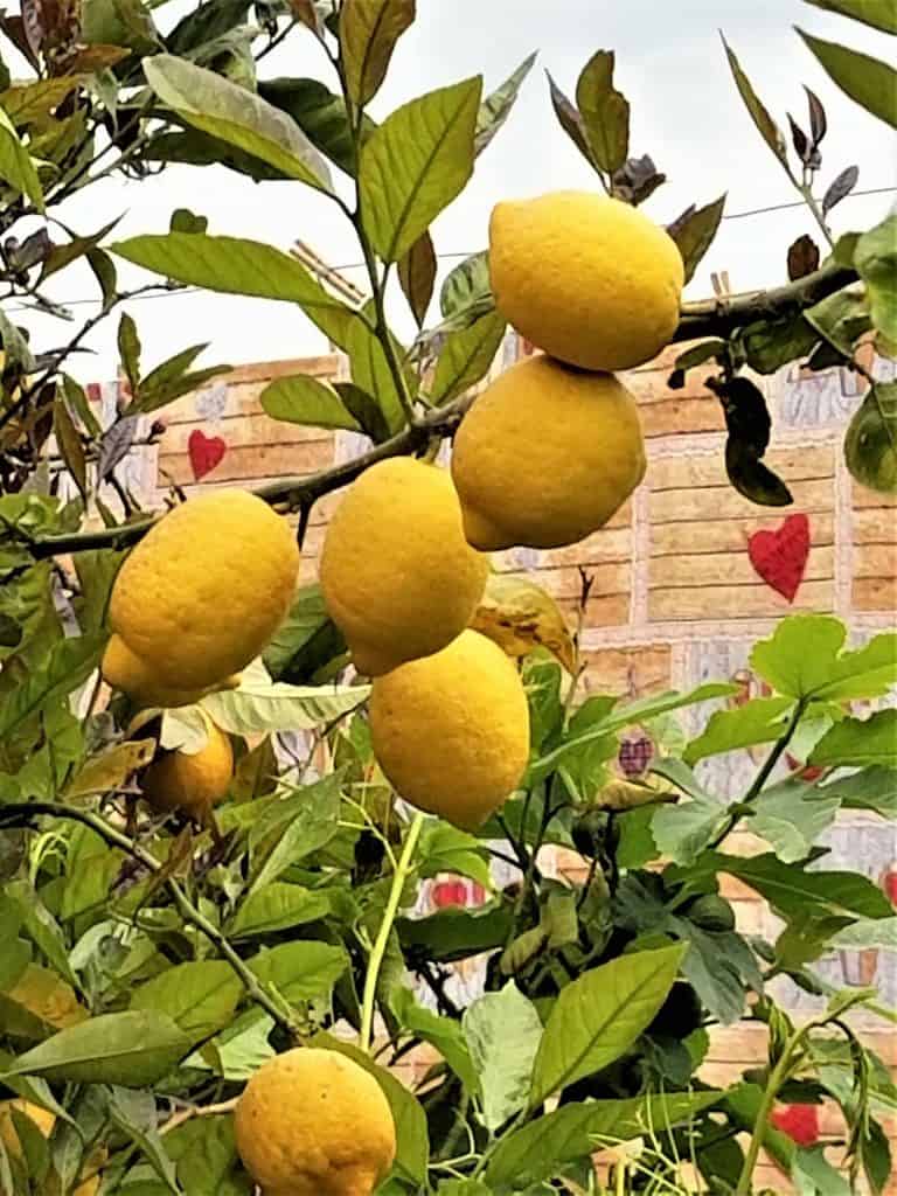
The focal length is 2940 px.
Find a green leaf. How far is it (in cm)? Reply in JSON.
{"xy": [240, 272], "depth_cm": 121.1}
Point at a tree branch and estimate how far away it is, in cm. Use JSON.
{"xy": [454, 412], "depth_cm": 123.3}
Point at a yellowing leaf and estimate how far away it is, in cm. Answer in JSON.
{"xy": [525, 619], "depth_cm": 153.3}
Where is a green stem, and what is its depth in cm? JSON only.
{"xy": [388, 931], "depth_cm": 169.0}
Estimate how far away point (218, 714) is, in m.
1.659
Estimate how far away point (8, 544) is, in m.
1.391
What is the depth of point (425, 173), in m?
1.184
